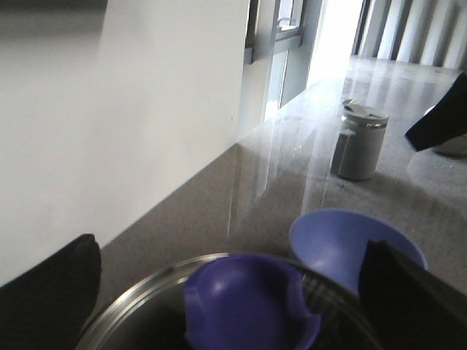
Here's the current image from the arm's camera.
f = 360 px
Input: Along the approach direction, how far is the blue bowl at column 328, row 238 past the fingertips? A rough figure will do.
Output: I'd say 31 centimeters.
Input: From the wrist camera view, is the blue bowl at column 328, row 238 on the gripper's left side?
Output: No.
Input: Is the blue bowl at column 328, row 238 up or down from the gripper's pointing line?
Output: It's down in the gripper's frame.
